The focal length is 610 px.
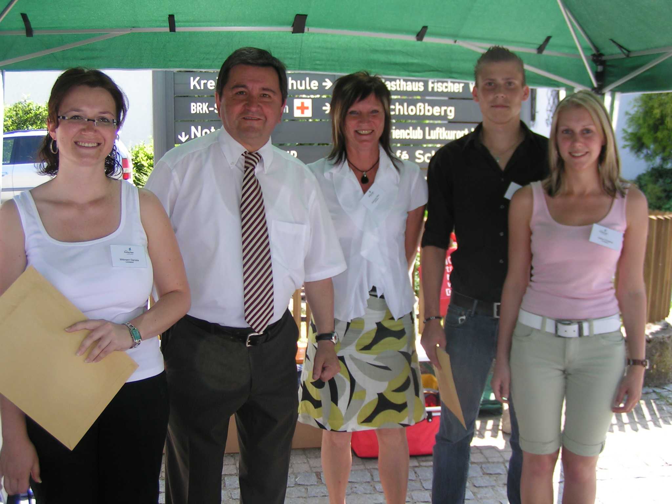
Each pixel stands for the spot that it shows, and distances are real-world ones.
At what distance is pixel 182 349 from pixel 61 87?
3.28ft

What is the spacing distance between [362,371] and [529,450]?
77 centimetres

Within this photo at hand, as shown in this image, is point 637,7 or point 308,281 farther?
point 637,7

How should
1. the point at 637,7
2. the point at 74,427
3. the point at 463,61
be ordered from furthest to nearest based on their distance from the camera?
the point at 463,61
the point at 637,7
the point at 74,427

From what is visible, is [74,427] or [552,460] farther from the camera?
[552,460]

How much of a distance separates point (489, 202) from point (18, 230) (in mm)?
1787

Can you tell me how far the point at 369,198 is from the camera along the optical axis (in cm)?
269

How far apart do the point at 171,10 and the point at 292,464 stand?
8.98 feet

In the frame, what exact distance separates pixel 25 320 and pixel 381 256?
1.47m

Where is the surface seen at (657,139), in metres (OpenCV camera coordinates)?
(5.95, -2.09, 11.22)

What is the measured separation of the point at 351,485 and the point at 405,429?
2.53ft

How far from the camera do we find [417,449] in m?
3.77

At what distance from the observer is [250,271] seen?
2.25m

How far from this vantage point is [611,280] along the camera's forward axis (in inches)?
89.6

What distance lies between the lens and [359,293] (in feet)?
8.80

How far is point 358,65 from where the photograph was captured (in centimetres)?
400

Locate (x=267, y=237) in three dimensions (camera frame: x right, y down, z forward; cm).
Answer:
(-26, -6, 229)

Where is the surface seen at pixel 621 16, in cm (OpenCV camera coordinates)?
(159, -131, 337)

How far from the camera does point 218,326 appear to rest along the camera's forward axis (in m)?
2.26

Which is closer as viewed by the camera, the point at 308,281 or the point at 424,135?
the point at 308,281

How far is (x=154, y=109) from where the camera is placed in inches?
250

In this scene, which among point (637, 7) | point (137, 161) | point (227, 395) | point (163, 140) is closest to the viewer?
point (227, 395)

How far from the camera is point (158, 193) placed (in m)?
2.29
